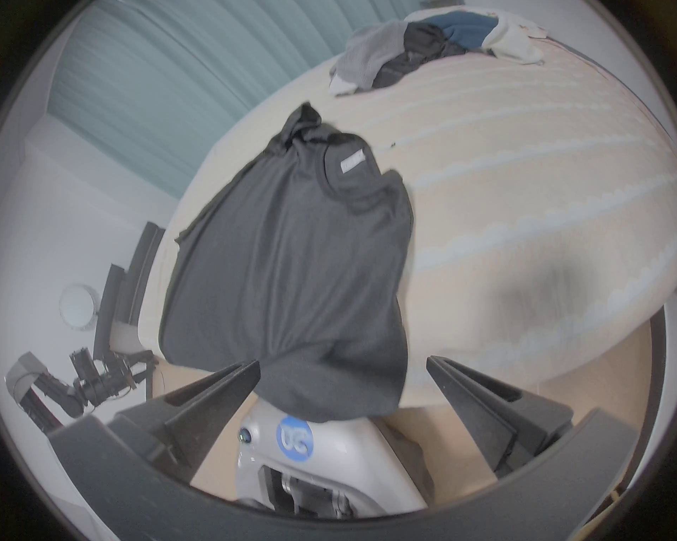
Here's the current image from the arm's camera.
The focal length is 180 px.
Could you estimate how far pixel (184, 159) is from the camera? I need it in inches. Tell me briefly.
57.1 inches, roughly.

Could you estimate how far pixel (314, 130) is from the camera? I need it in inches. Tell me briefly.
9.5 inches, roughly.

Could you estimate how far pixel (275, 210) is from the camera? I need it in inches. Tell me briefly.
9.2 inches, roughly.

